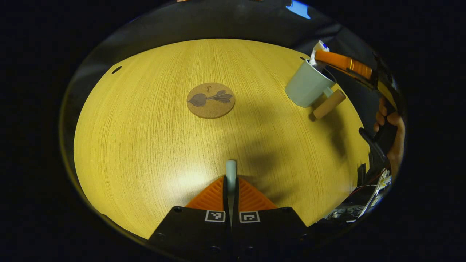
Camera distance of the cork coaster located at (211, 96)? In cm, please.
18.5 cm
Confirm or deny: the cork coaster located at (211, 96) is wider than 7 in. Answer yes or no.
no
